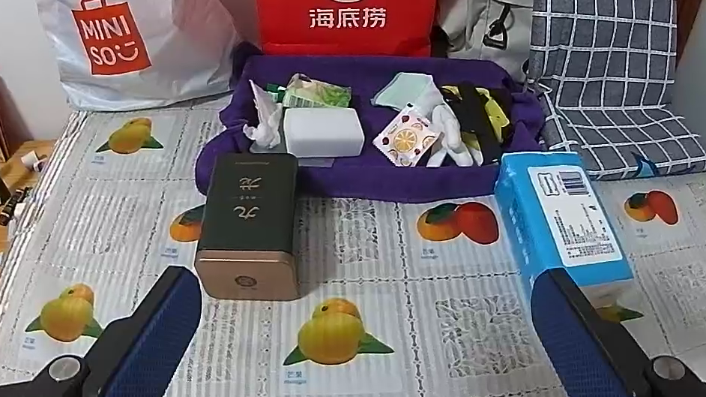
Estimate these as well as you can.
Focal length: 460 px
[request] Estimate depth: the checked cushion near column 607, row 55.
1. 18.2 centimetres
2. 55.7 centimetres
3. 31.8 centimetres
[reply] 2
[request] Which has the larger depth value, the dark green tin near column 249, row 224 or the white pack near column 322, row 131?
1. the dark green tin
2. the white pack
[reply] 2
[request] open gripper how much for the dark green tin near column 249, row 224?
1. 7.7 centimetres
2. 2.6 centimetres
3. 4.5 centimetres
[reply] 1
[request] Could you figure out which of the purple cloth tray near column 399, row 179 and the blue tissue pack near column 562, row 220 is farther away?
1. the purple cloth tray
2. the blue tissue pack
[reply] 1
